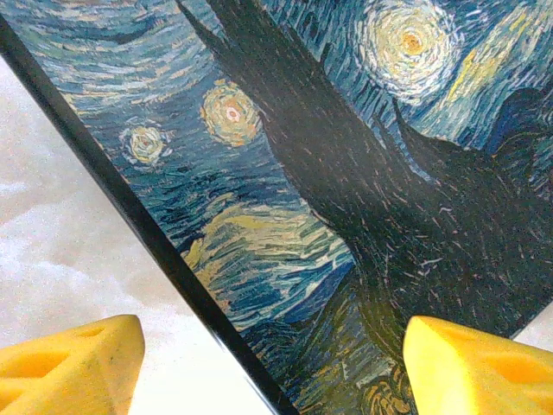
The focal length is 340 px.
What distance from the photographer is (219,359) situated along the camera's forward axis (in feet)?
0.540

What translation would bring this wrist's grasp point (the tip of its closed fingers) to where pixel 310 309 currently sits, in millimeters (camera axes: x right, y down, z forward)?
(11, -1, 20)

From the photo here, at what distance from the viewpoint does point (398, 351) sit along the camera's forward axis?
0.114m

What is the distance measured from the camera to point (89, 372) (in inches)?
2.68

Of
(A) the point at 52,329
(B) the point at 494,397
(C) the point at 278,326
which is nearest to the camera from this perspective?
(B) the point at 494,397

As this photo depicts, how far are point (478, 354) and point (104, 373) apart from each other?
0.264 ft

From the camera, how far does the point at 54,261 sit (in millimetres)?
149

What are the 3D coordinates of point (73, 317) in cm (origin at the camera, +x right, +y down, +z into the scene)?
(-8.9, 4.9, 15.1)

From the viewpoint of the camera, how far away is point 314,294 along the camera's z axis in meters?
0.113

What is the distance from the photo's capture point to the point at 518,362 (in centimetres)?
7.0

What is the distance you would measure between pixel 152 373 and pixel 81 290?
0.051 metres

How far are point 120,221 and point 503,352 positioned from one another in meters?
0.147

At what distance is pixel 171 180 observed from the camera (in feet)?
0.350

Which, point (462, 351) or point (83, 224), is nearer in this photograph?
point (462, 351)

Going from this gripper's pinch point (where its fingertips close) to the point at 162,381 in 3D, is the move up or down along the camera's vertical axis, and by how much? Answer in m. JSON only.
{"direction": "down", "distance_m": 0.047}

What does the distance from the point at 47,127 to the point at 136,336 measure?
0.361 ft

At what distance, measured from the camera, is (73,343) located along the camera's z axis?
0.073 meters

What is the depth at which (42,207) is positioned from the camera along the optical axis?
148mm

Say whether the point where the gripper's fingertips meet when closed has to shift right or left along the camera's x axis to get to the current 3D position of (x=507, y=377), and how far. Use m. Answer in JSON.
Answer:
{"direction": "right", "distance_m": 0.048}

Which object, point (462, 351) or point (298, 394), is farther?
point (298, 394)

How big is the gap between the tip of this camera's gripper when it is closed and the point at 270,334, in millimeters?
21

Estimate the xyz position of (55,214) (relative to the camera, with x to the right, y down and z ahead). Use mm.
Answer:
(-96, 3, 149)

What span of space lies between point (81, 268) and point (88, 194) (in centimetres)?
3.3

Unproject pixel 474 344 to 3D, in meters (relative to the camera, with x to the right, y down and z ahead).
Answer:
(0.045, 0.030, 0.075)

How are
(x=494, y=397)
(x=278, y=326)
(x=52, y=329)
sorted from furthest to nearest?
1. (x=52, y=329)
2. (x=278, y=326)
3. (x=494, y=397)

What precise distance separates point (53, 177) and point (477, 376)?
167mm

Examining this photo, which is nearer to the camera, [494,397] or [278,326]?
[494,397]
